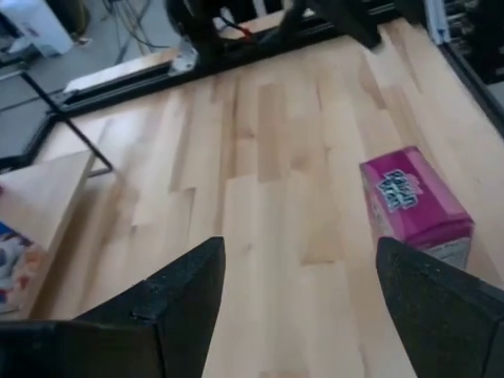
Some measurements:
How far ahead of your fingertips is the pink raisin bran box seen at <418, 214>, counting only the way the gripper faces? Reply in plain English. About 8.2 cm along the axis.
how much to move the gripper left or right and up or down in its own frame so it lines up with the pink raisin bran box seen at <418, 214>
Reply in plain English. To center the pink raisin bran box seen at <418, 214> on the tool axis, the gripper moves 7.4 cm to the right and 2.3 cm down.
